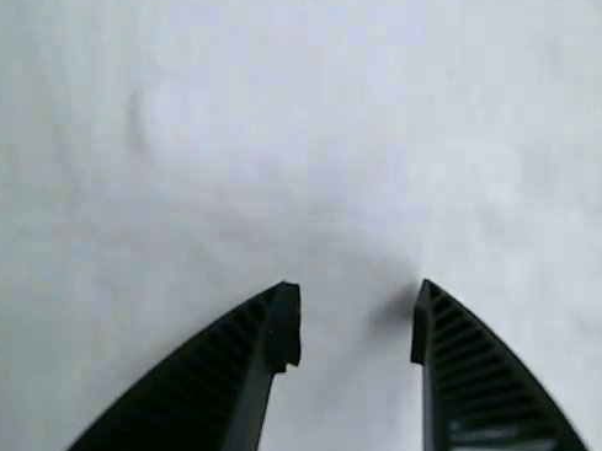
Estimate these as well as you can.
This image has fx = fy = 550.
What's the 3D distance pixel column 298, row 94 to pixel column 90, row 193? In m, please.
0.065 m
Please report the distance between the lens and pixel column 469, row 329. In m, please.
0.111 m
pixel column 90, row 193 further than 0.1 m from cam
yes
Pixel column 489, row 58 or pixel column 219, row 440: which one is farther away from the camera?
pixel column 489, row 58
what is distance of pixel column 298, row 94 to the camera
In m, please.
0.150 m
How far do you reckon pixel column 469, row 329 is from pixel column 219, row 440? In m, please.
0.054 m
